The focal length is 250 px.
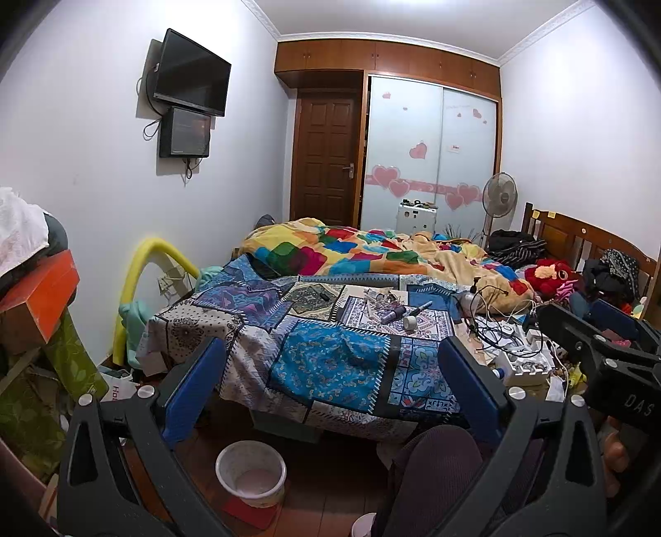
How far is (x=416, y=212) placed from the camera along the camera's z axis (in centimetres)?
216.1

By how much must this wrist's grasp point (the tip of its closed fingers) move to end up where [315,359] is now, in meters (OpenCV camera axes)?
(-0.035, 0.183, 0.432)

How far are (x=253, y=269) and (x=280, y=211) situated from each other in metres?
2.292

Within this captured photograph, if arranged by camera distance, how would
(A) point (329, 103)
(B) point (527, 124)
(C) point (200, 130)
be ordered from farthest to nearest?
(A) point (329, 103) → (B) point (527, 124) → (C) point (200, 130)

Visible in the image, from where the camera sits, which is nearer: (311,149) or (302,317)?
(302,317)

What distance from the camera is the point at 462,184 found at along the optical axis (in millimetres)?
2341

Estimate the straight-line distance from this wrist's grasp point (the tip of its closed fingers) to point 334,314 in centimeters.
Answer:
58.0

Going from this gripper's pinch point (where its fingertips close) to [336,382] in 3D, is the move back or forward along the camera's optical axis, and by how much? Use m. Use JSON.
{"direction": "forward", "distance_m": 0.408}

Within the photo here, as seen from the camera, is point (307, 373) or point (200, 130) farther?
point (200, 130)

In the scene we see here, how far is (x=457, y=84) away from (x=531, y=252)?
1948 mm

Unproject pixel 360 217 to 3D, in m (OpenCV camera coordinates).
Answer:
(0.305, -0.504, 2.622)

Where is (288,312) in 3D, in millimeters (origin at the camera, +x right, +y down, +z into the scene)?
(-121, 133, 706)

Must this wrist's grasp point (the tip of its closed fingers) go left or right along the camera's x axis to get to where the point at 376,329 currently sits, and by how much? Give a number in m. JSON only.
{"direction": "right", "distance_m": 0.121}

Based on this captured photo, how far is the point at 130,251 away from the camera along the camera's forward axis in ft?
3.180

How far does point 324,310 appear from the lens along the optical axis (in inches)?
28.68

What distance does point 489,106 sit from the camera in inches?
77.80

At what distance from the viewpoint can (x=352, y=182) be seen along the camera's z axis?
310.2 centimetres

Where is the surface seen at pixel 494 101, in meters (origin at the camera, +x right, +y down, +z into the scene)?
(1.814, -1.828, 1.928)

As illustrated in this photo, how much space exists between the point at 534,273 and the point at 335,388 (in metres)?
1.310

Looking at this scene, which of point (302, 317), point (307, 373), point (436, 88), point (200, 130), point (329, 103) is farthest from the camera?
point (329, 103)

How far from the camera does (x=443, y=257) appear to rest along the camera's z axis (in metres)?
1.133

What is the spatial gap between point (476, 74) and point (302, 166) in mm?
2492

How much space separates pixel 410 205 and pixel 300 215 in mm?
1636

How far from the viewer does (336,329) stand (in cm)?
64.1

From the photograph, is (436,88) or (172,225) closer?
(172,225)

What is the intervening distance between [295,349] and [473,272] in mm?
851

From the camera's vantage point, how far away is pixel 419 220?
85.47 inches
